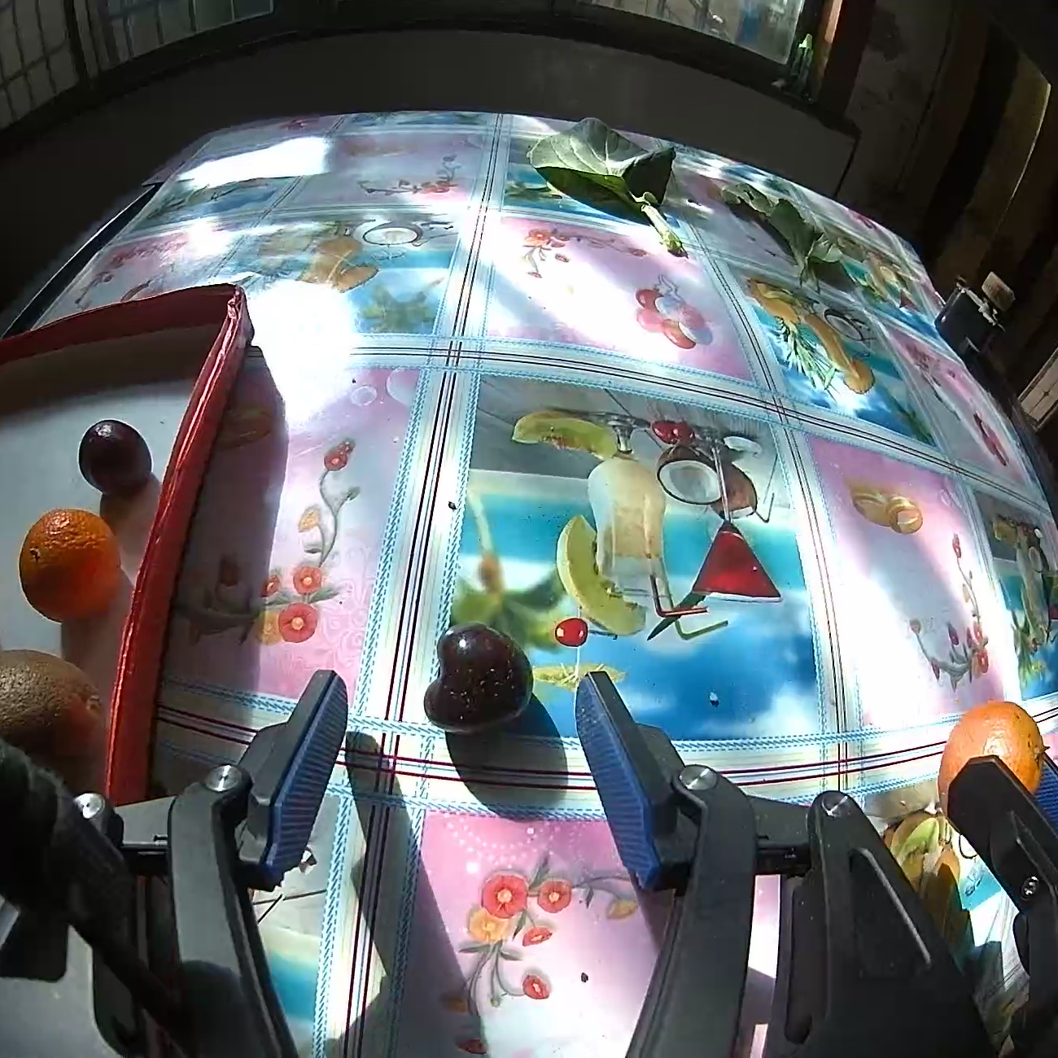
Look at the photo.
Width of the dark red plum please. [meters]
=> 0.023
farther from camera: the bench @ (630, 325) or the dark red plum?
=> bench
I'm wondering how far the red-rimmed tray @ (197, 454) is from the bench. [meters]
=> 0.182
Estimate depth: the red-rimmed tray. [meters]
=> 0.134
